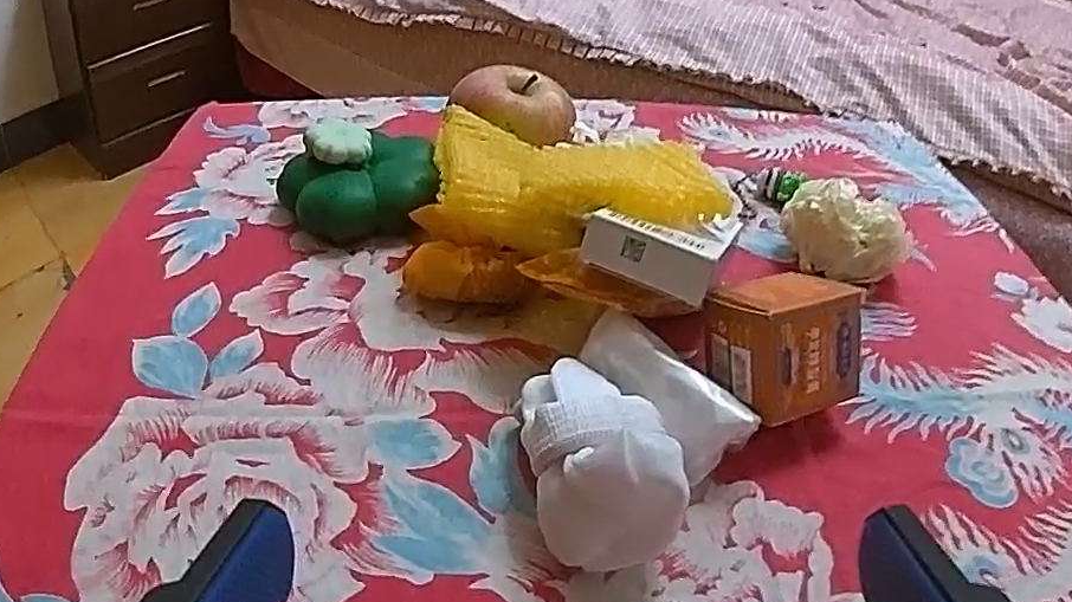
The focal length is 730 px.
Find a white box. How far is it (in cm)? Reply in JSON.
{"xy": [662, 251], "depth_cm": 25.6}
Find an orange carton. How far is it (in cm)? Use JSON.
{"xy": [786, 345], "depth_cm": 25.2}
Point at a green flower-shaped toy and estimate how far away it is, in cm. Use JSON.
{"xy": [354, 186], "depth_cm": 35.0}
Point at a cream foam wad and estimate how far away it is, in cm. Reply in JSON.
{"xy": [845, 227], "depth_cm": 33.8}
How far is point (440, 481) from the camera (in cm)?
24.9
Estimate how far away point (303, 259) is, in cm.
34.5
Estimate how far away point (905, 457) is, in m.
0.27
